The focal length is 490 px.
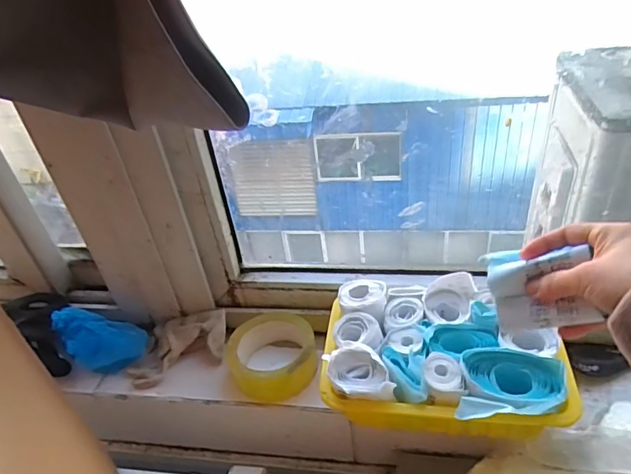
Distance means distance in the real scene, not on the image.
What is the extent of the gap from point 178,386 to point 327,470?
21.5cm

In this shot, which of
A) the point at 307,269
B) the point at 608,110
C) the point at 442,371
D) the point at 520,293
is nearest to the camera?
the point at 520,293

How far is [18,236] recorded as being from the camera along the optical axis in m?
0.688

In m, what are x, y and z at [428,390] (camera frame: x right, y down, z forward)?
(0.113, 0.153, 0.486)

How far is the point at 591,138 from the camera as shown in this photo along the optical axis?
0.841m

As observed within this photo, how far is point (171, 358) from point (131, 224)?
0.590ft

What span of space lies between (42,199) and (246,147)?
13.43 inches

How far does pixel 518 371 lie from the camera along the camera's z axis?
0.480m

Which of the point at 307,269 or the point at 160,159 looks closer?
the point at 160,159

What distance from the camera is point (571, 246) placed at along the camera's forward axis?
384mm

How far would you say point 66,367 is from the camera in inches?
24.98

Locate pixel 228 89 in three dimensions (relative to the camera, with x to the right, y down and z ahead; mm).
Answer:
(-59, -100, 332)

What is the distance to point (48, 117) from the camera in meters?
0.524

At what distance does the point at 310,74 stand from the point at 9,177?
447 millimetres

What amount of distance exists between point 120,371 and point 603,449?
549mm

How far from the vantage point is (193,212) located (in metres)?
0.582

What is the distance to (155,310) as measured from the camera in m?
0.680

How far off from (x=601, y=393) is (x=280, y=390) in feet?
1.179

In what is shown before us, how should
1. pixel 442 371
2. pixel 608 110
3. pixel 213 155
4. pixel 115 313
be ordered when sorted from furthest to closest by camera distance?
pixel 608 110
pixel 115 313
pixel 213 155
pixel 442 371

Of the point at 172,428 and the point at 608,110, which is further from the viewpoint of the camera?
the point at 608,110

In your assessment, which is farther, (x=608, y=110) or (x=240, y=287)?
(x=608, y=110)

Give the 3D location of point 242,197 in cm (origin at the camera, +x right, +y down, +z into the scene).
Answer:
(-8.9, -4.8, 59.2)

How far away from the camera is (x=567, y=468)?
17.03 inches
